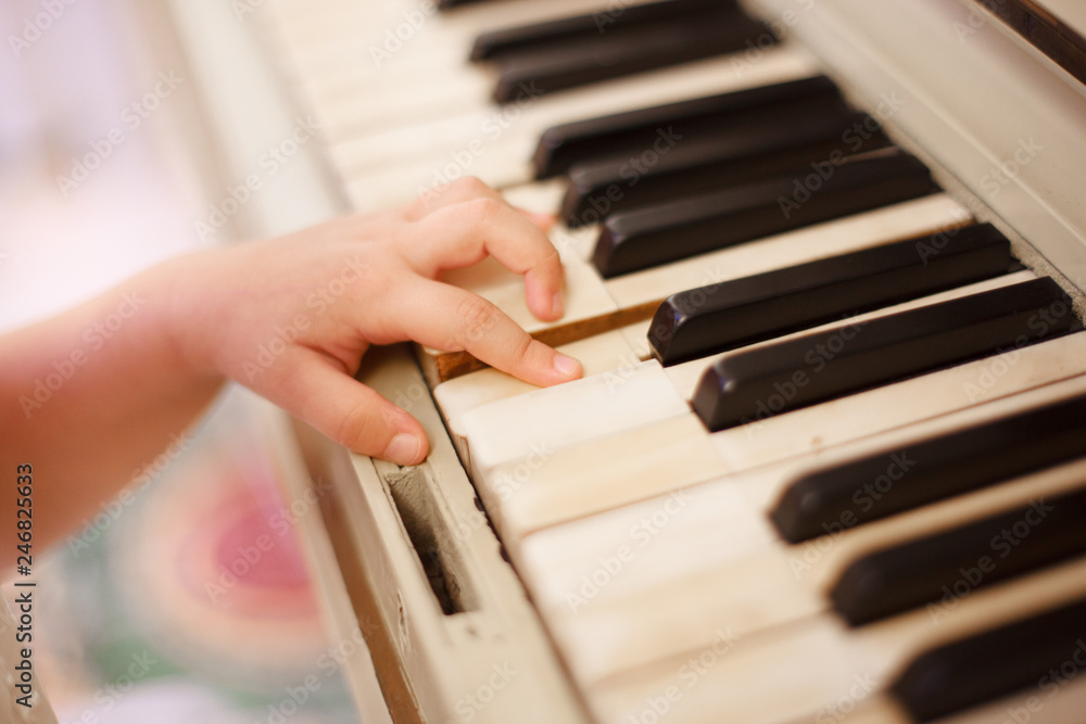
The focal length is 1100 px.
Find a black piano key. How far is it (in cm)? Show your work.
Position in the image: (821, 292)
Endpoints: (648, 338), (1007, 243)
Span in the image = √((1007 - 648)² + (338 - 243)²) = 371 px
Physical span ≈ 8.1 cm
Distance = focal length × physical span / span in the image = 1100 × 8.1 / 371 = 24.0 cm
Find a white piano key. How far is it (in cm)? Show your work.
Position in the image: (622, 397)
Endpoints: (470, 454), (1031, 276)
Span in the image = √((1031 - 470)² + (454 - 276)²) = 589 px
Physical span ≈ 12.0 cm
Distance = focal length × physical span / span in the image = 1100 × 12.0 / 589 = 22.4 cm
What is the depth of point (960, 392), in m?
0.222
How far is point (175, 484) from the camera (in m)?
0.355
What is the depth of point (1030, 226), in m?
0.247
